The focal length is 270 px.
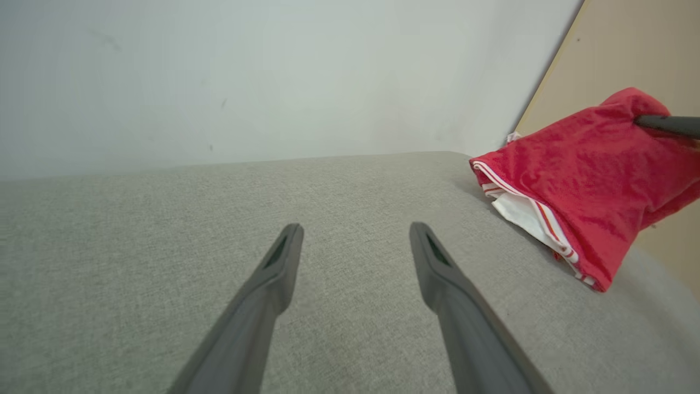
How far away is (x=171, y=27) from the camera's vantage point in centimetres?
39.6

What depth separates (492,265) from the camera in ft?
0.795

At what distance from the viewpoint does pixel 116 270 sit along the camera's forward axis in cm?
14.6

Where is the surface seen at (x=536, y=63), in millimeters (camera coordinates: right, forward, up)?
(724, 1011, 568)

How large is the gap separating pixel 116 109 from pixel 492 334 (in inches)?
22.28

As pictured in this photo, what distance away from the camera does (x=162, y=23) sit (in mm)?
386

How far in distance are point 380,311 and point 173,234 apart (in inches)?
5.86

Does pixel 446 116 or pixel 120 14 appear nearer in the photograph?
pixel 120 14

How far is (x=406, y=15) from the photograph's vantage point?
24.59 inches

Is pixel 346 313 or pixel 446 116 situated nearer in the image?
pixel 346 313

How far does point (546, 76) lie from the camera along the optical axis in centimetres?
92.4

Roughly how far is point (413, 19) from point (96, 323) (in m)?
0.785

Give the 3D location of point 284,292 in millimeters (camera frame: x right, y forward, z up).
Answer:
(-20, 81, -26)

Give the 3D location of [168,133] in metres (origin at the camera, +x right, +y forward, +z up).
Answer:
(-0.328, 0.469, 0.135)

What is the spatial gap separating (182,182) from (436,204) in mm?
271

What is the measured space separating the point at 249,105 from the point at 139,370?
51.2 centimetres

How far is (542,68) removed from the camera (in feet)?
3.337

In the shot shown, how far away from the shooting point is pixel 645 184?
0.835 feet

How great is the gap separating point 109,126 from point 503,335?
22.66 inches

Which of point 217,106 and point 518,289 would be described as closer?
point 518,289

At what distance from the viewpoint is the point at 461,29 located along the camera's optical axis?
0.748 meters

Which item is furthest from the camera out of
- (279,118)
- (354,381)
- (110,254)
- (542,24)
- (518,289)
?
(542,24)

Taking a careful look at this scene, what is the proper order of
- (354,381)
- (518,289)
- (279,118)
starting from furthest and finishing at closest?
(279,118), (518,289), (354,381)
